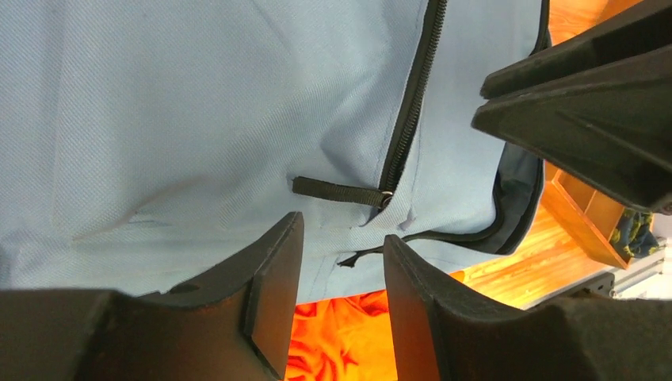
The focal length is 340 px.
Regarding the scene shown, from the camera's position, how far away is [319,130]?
0.17m

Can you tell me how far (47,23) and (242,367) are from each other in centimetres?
13.5

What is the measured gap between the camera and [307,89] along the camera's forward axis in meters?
0.16

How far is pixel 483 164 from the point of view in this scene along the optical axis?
245 mm

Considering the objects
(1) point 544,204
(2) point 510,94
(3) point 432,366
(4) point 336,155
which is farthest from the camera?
(1) point 544,204

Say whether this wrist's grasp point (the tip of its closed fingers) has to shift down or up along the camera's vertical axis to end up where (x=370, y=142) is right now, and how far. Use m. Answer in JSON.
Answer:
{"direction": "up", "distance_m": 0.045}

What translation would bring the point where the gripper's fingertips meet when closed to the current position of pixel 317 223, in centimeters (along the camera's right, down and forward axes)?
(-1.3, -0.2, 4.0)

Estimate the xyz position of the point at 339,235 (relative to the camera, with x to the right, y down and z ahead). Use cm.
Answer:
(-0.1, 2.4, 20.0)

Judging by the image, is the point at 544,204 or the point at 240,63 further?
the point at 544,204

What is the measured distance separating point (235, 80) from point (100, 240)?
9.2cm

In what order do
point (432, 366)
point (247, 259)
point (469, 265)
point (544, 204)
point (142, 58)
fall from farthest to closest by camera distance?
1. point (544, 204)
2. point (469, 265)
3. point (142, 58)
4. point (247, 259)
5. point (432, 366)

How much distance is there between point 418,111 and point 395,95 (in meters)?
0.01

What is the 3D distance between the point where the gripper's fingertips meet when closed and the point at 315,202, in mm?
39

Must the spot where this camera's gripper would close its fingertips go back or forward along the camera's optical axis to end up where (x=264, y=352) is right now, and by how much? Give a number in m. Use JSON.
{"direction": "back", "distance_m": 0.052}

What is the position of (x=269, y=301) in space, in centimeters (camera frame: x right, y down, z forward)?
(-2.2, 3.2, 10.3)

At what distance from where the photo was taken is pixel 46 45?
120 millimetres

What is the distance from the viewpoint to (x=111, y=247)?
152 mm

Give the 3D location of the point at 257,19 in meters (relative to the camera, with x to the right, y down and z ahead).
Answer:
(-0.035, -0.072, 0.140)

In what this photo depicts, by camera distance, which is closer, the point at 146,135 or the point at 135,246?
the point at 146,135

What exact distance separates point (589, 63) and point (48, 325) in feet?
0.61

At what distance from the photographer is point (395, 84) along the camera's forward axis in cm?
16.9

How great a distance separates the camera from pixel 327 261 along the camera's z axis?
0.728 feet

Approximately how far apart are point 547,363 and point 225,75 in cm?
14.2

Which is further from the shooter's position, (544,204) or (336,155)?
(544,204)

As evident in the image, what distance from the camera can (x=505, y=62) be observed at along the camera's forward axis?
0.25 m

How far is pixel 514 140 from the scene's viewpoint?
15.4cm

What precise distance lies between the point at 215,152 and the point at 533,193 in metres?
0.25
